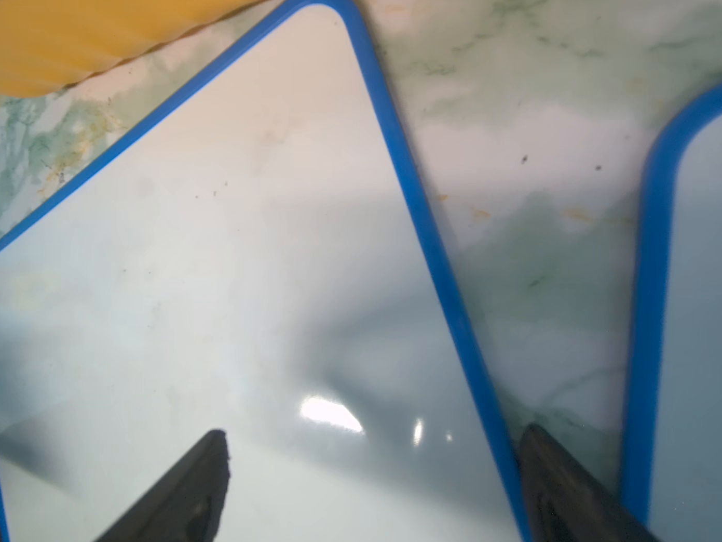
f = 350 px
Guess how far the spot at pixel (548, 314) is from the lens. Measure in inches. 3.8in
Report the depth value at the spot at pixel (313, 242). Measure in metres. 0.124m
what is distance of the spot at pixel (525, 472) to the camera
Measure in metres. 0.091m
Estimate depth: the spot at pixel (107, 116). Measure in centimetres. 16.7cm
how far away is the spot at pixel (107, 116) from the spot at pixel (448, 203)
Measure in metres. 0.172m
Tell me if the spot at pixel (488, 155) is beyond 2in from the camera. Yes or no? yes
